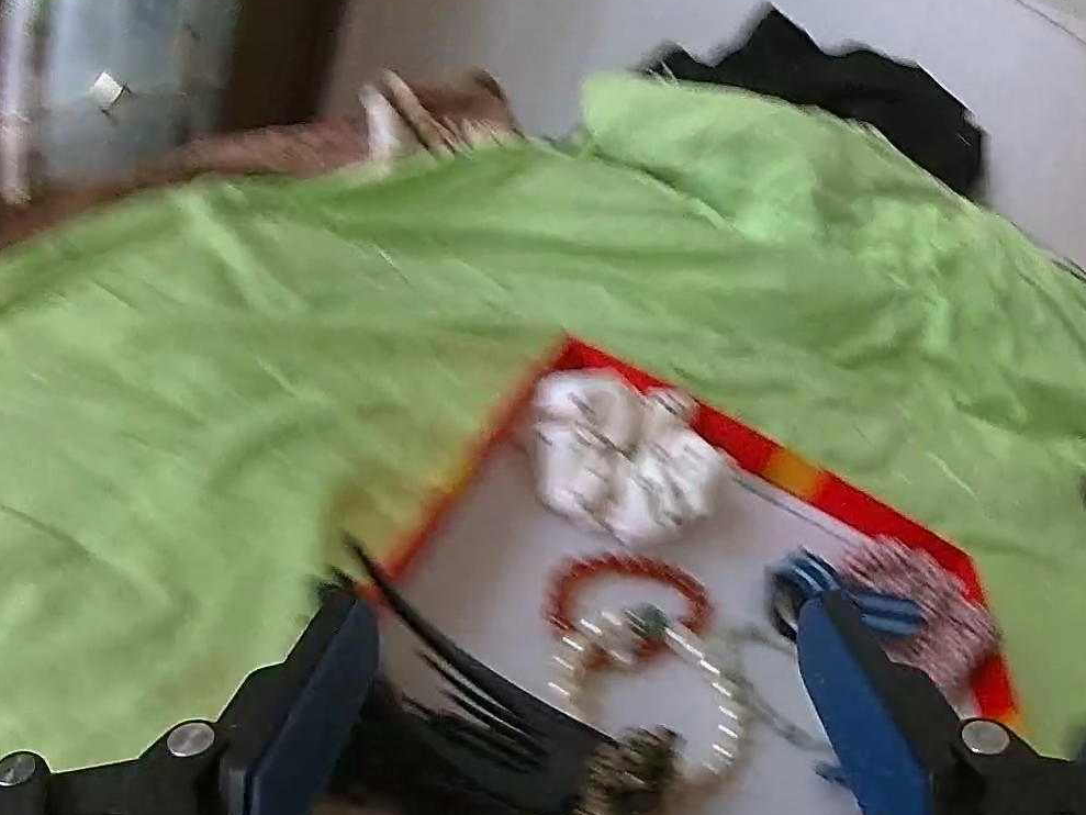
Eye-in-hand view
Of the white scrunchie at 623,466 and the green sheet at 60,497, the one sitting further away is the white scrunchie.
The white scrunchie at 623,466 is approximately 8cm in width.
